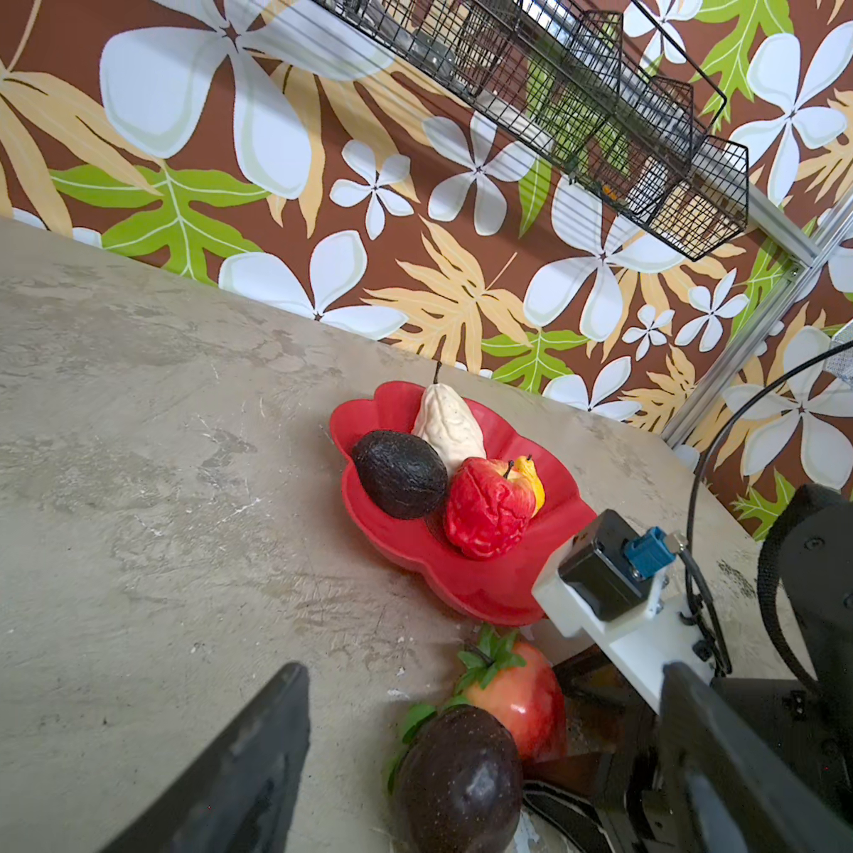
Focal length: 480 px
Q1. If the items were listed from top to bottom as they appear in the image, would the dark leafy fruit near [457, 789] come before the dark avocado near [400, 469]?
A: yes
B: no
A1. B

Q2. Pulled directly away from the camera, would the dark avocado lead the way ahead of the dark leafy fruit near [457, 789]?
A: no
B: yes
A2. B

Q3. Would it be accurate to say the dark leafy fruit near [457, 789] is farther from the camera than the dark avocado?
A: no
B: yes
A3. A

